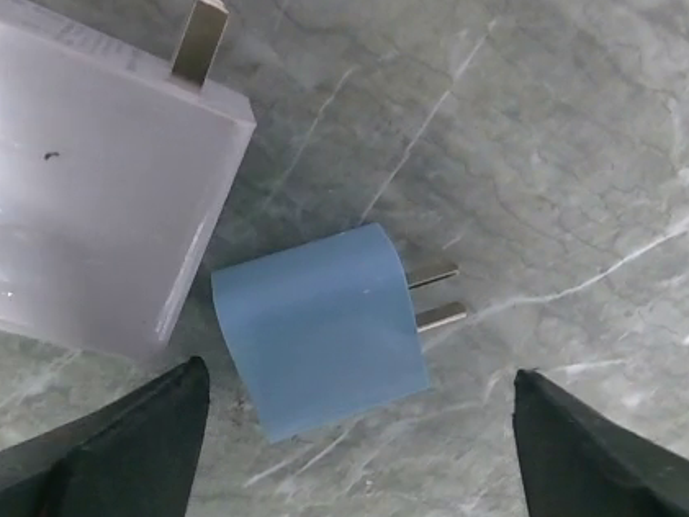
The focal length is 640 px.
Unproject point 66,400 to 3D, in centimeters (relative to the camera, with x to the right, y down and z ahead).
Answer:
(-7.2, 3.7, 16.7)

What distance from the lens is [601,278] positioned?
0.612ft

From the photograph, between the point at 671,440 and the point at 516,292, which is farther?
the point at 671,440

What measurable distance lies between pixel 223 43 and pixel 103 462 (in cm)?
8.7

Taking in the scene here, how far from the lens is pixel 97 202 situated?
4.67 inches

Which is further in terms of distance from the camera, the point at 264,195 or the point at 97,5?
the point at 264,195

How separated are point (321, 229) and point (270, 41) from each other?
0.045 metres

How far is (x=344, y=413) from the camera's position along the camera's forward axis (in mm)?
152

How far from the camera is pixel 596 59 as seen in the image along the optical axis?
0.514 ft

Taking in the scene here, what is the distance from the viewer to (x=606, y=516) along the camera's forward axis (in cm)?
8.4

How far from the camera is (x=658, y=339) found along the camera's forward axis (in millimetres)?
202

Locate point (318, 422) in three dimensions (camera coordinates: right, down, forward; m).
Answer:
(-0.006, 0.039, 0.151)

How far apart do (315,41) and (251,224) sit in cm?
4.4

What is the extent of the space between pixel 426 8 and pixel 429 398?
109 millimetres

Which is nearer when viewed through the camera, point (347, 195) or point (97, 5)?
point (97, 5)

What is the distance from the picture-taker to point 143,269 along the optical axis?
12.6 cm

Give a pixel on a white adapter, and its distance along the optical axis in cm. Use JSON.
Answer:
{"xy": [43, 195], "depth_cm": 11.6}

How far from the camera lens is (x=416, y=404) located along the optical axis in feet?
0.632

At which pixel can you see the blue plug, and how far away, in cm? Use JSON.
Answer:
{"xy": [324, 329], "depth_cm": 14.1}
